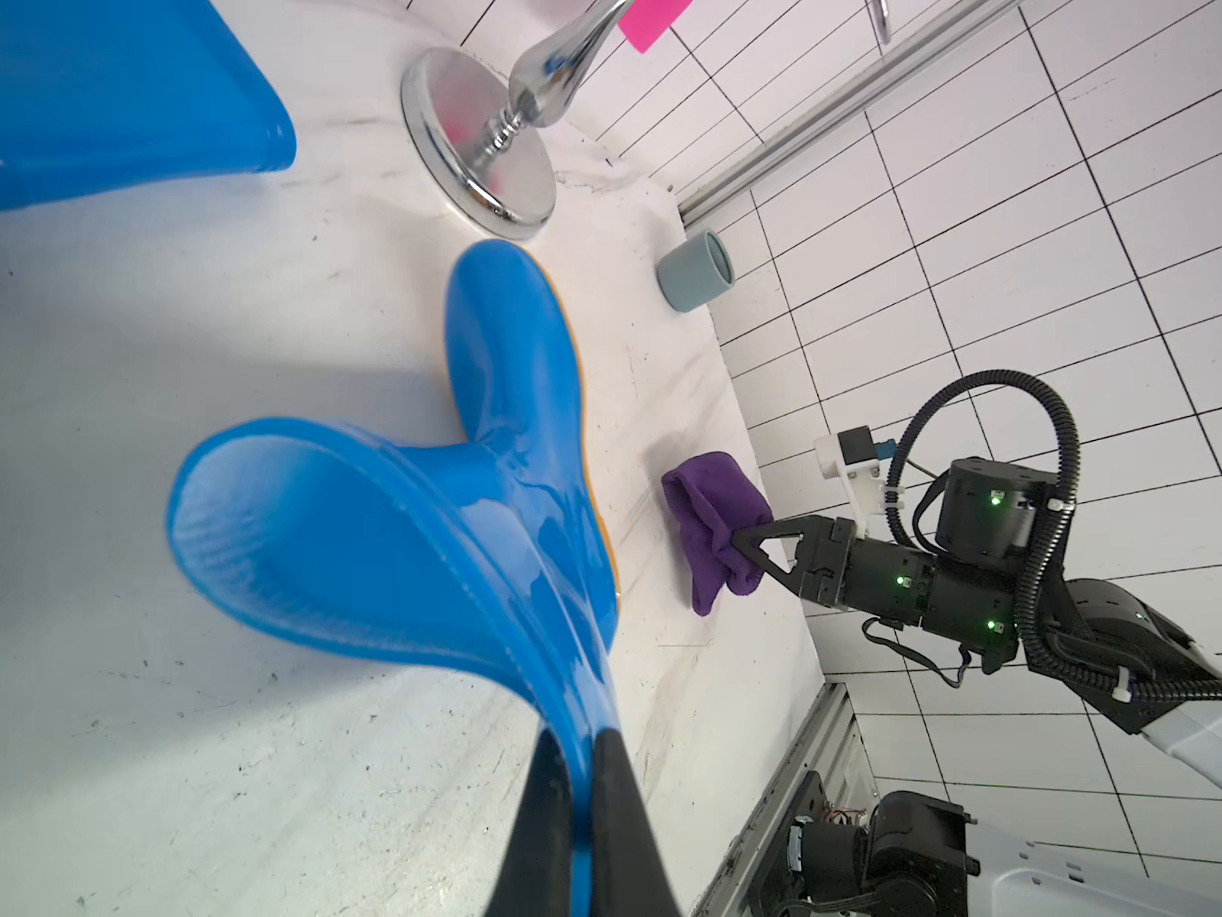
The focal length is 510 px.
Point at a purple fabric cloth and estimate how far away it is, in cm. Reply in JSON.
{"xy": [718, 501], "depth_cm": 48.1}
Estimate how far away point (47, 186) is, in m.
0.190
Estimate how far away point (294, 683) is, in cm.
22.9
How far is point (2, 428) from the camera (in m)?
0.181
